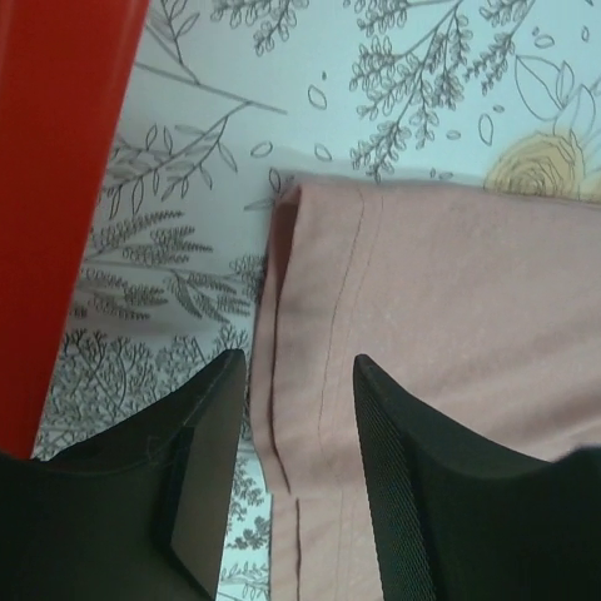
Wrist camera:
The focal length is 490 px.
> How far must the end effector move forward until its tips are level with the pink cloth @ 544,319? Tell me briefly.
1.6 inches ahead.
> sideways offset the pink cloth @ 544,319 vs gripper
Tell me briefly.
I'd say 3.9 inches to the right.
